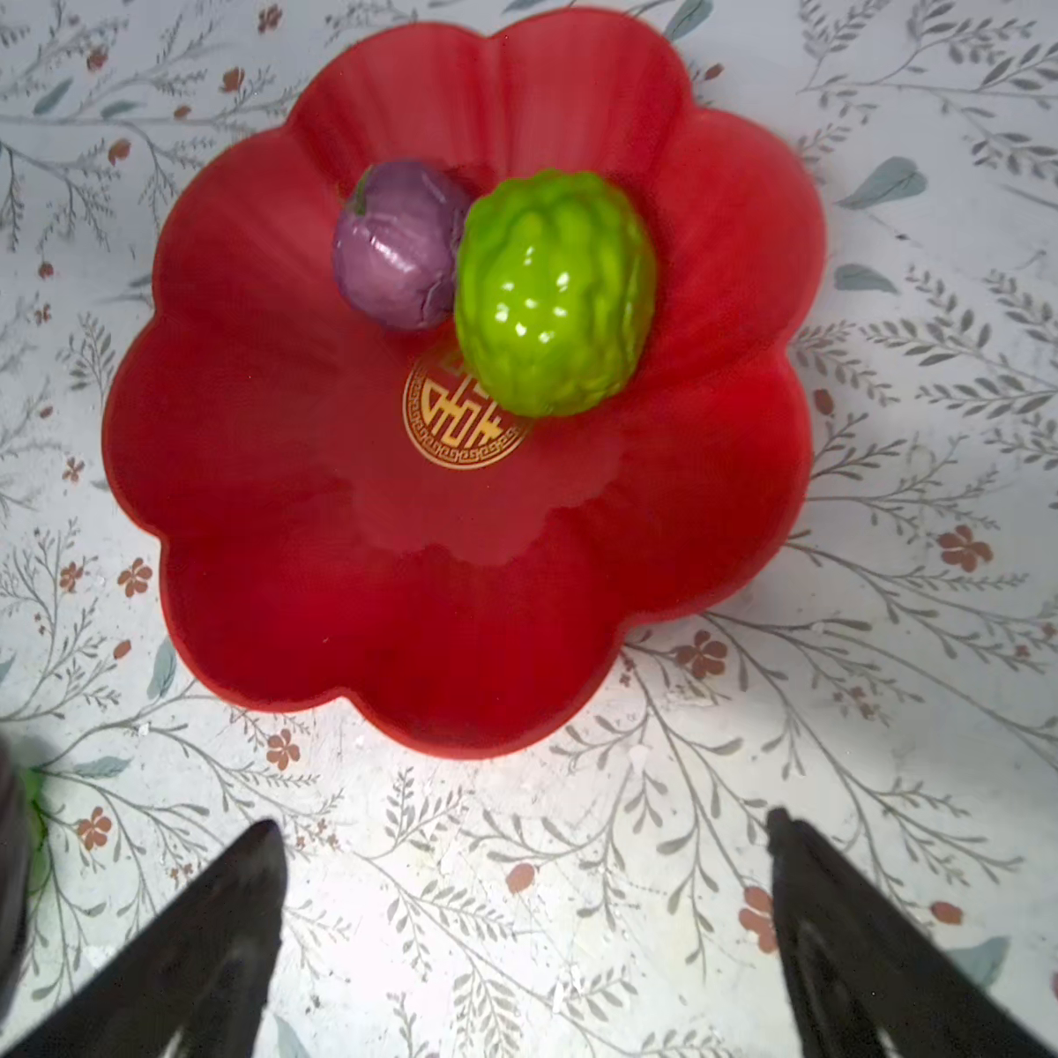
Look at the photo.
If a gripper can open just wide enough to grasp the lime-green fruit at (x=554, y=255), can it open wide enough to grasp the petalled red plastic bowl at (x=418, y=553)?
no
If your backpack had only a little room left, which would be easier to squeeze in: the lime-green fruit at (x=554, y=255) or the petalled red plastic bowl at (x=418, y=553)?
the lime-green fruit
